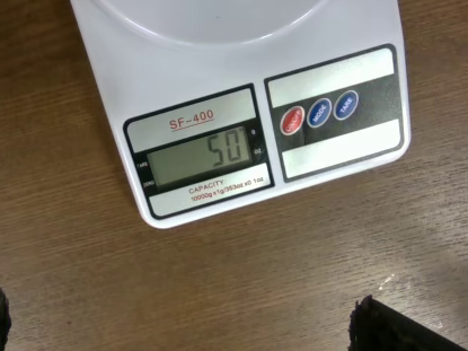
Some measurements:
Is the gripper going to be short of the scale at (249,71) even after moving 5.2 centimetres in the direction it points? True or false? true
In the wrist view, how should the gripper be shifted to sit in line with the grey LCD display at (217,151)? right: 1.6 centimetres, up: 0.5 centimetres
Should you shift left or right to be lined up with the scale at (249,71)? right
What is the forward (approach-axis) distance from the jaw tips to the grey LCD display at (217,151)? approximately 10.9 centimetres
